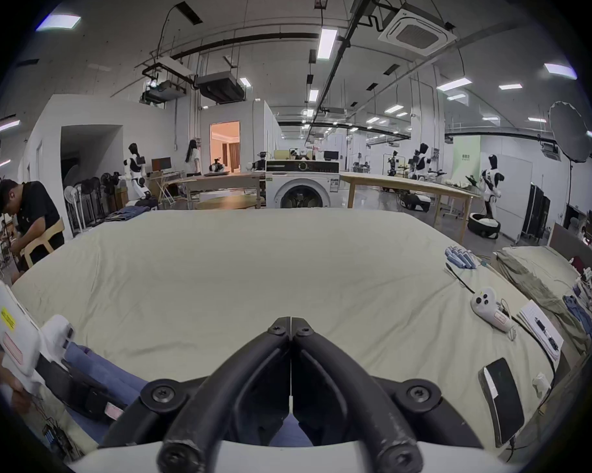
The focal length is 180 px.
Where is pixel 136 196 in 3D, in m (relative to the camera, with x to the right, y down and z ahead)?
(-3.410, -0.871, 2.928)

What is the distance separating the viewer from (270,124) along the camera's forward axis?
6.245 meters

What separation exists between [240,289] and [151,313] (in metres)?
0.192

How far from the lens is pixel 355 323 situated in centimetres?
28.1

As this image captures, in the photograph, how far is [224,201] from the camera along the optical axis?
6.293 ft

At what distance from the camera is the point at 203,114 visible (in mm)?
5062

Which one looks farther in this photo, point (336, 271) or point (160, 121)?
point (160, 121)

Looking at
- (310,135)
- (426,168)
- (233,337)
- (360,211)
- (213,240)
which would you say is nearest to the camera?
(233,337)

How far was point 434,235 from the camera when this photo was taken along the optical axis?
0.688 m

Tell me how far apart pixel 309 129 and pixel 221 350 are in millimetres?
8043

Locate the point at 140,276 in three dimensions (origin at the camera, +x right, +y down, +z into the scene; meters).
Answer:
(-0.402, 0.104, 0.358)

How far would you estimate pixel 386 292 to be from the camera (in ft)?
1.165

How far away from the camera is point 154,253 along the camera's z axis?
475 millimetres

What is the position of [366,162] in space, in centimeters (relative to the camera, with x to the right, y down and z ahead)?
(286.2, -295.5, 671.8)

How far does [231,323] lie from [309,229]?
0.499 meters

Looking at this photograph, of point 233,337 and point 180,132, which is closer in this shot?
point 233,337

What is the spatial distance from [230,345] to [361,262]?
0.375 m

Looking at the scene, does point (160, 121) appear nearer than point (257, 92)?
Yes

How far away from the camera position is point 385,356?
0.215 meters

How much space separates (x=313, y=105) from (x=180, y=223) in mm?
8190

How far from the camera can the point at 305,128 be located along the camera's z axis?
22.534ft

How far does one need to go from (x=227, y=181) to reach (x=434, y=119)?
6969mm

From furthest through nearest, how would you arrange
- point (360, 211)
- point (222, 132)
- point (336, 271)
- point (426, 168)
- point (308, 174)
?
point (222, 132) → point (426, 168) → point (308, 174) → point (360, 211) → point (336, 271)
